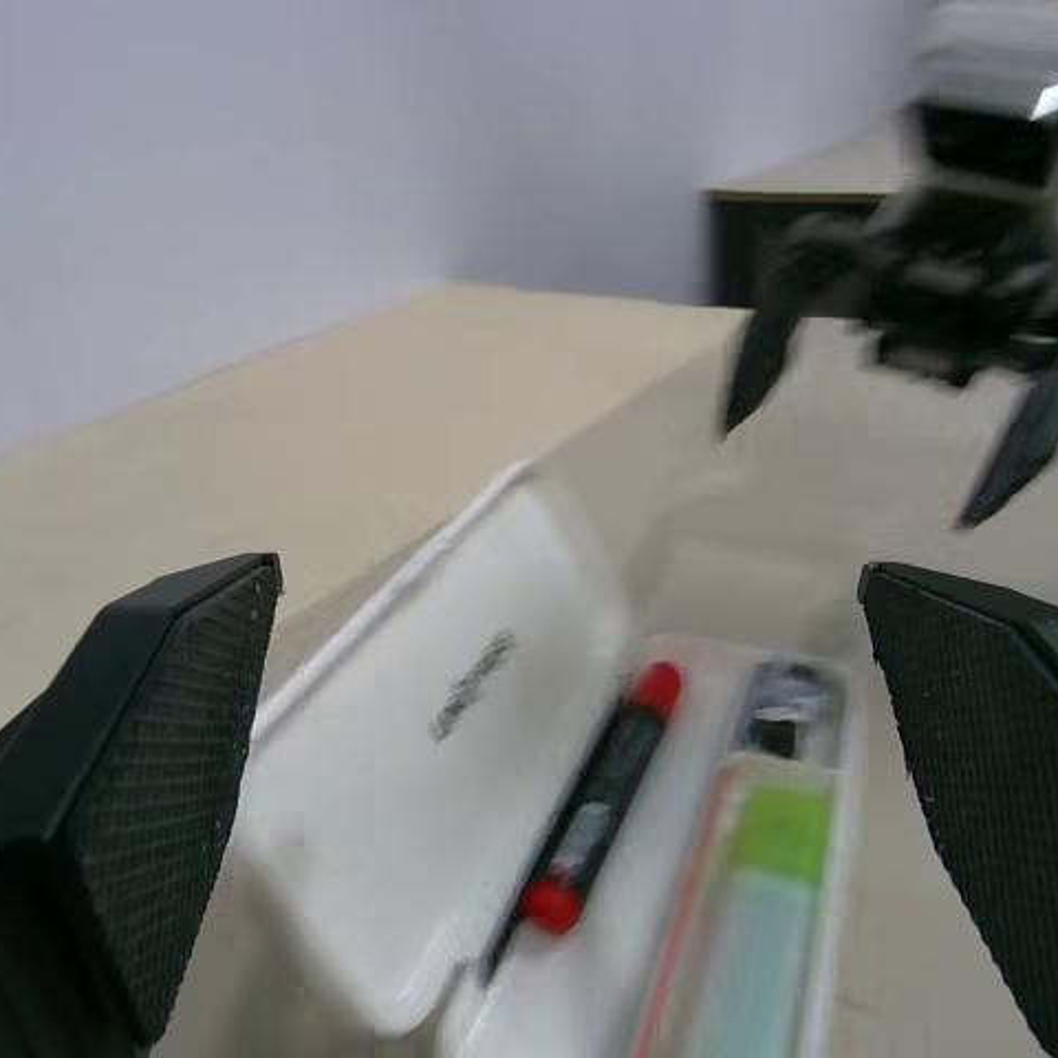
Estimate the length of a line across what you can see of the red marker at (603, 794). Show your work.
Physical span: about 1.7 cm
Edge pixels: (580, 784), (630, 807)
Apparent span = sqrt((630 - 580)^2 + (807 - 784)^2) = 55 px
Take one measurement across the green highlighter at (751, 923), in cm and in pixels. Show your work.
Physical span: about 2.6 cm
Edge pixels: (717, 917), (812, 934)
Apparent span = sqrt((812 - 717)^2 + (934 - 917)^2) = 97 px
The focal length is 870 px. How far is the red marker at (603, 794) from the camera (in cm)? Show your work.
Depth = focal length * physical span / apparent span = 870 * 1.7 / 55 = 26.9 cm
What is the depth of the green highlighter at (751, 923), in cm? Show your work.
Depth = focal length * physical span / apparent span = 870 * 2.6 / 97 = 23.3 cm
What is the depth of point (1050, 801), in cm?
6.8
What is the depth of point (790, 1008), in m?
0.22
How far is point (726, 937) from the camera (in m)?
0.24
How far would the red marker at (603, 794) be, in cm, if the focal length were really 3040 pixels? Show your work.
Depth = focal length * physical span / apparent span = 3040 * 1.7 / 55 = 94.0 cm
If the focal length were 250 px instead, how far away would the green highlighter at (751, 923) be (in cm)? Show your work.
Depth = focal length * physical span / apparent span = 250 * 2.6 / 97 = 6.7 cm
